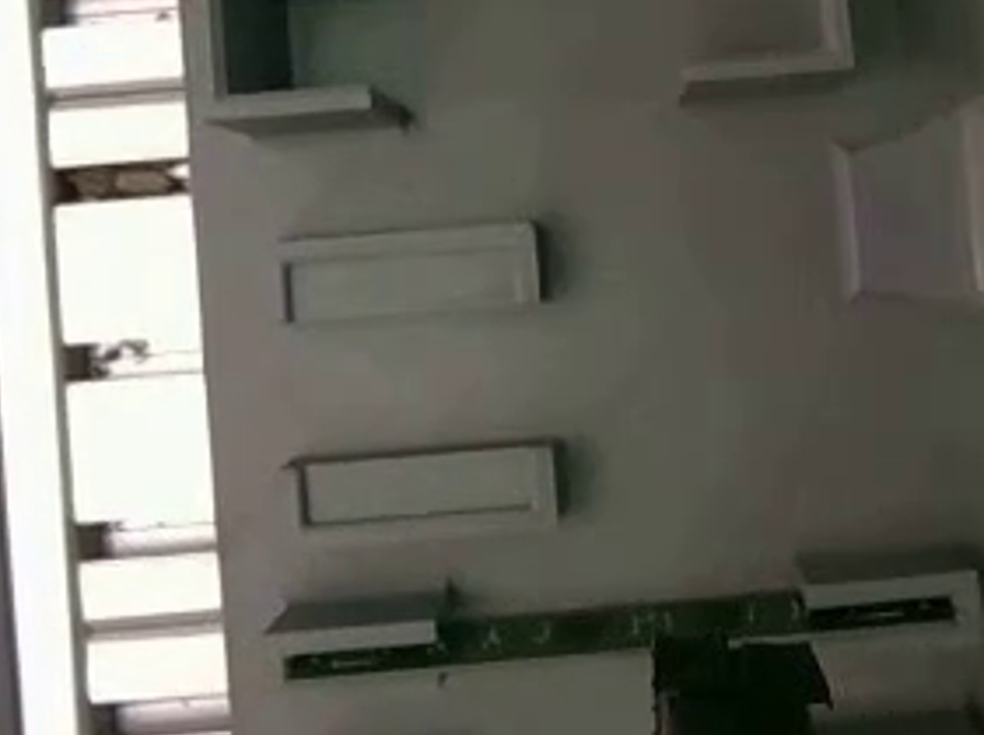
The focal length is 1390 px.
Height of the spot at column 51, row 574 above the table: 0 centimeters
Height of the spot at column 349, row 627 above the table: 3 centimeters
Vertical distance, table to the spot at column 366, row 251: 2 centimeters
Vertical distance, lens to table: 31 centimeters
